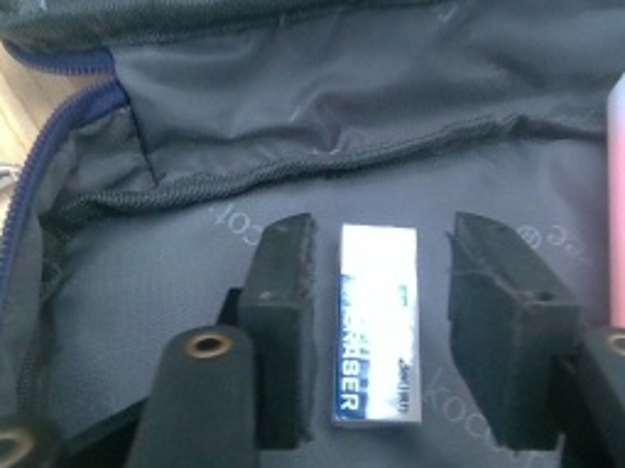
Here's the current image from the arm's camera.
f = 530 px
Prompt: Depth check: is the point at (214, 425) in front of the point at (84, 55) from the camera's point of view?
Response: yes

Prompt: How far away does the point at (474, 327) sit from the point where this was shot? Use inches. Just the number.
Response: 3.3

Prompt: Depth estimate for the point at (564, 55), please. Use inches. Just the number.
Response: 5.6

